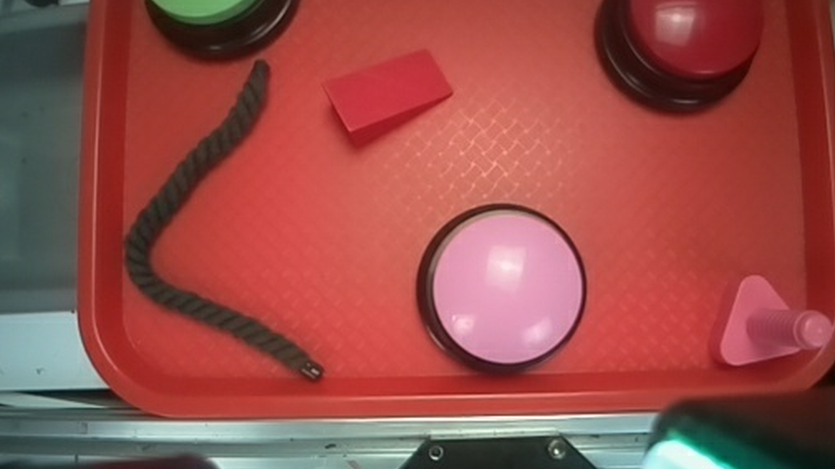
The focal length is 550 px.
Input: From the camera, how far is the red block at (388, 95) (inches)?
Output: 11.0 inches
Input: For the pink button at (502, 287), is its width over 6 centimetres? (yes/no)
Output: yes
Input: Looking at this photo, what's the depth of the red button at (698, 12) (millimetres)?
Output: 266 millimetres
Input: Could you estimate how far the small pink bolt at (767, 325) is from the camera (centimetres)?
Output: 26.9 centimetres
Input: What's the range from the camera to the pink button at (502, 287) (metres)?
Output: 0.256 metres
